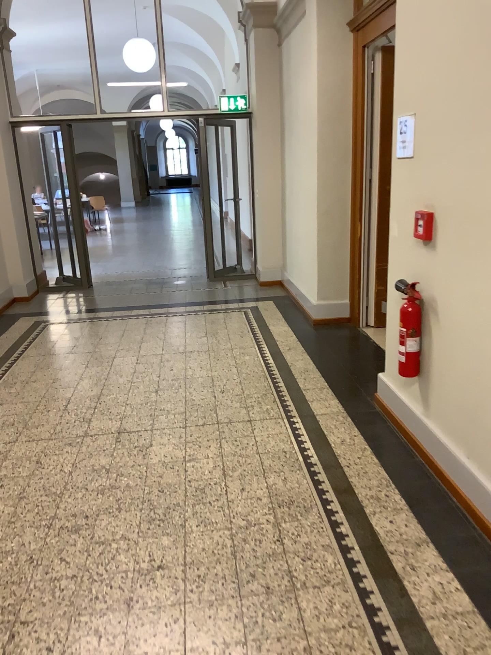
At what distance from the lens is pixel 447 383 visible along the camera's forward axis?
259 centimetres

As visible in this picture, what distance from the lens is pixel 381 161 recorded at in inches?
179

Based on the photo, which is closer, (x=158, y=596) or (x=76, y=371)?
(x=158, y=596)

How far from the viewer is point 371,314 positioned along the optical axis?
4.74 meters

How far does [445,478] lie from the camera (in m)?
2.62

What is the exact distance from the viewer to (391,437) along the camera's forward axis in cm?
307

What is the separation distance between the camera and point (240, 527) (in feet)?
7.83

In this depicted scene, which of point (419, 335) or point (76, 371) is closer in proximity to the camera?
point (419, 335)

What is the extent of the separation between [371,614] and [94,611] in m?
0.98

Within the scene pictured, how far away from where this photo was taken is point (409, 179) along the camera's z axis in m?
2.84

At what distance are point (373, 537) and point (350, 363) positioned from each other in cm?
204

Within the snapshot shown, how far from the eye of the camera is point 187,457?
2.97 metres

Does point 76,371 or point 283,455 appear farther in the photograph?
point 76,371

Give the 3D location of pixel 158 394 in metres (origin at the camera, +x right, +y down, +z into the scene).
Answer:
(-0.60, 0.52, 3.83)

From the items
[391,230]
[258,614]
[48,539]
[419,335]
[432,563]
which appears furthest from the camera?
[391,230]

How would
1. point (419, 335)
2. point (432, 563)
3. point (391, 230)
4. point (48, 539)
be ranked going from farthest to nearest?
point (391, 230)
point (419, 335)
point (48, 539)
point (432, 563)

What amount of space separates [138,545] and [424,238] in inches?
76.7

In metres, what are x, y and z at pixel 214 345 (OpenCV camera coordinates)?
(-0.26, 0.22, 4.78)

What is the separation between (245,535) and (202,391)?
1.60 m

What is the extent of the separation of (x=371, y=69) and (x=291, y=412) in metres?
3.03

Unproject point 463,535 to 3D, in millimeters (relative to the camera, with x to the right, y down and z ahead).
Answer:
(905, 888, 2252)

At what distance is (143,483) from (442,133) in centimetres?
220

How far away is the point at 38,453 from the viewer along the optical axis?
10.1ft
